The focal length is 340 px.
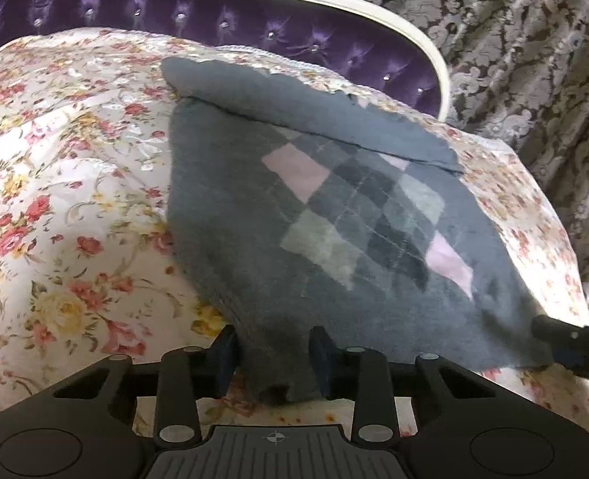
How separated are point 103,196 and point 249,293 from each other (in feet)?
0.373

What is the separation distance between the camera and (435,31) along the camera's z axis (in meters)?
0.644

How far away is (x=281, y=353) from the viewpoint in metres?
0.147

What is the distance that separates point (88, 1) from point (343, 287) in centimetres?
66.5

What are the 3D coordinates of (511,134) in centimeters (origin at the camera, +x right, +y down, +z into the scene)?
(61.0, -29.9, 76.8)

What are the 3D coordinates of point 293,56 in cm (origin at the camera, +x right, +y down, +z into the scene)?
(0.2, -36.8, 60.6)

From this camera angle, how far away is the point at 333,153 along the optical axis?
0.328 m

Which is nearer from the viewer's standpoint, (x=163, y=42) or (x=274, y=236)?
(x=274, y=236)

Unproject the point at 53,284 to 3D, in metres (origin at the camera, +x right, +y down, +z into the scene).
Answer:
(-0.116, 0.020, 0.131)

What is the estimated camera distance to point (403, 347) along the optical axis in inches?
7.02

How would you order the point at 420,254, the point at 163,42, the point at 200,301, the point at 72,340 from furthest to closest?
the point at 163,42, the point at 420,254, the point at 200,301, the point at 72,340

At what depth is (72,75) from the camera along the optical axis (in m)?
0.288

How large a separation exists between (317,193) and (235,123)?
112 mm

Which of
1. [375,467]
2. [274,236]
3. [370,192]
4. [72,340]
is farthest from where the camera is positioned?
[370,192]

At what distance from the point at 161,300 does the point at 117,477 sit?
0.121 m

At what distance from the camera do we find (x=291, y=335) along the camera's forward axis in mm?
157

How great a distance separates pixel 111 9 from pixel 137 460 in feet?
2.297

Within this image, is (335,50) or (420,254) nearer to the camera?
(420,254)

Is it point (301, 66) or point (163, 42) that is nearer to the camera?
point (163, 42)

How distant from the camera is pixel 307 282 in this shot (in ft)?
0.627

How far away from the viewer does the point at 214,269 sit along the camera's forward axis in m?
0.177

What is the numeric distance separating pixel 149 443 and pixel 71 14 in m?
0.703

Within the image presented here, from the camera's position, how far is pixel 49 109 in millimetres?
230
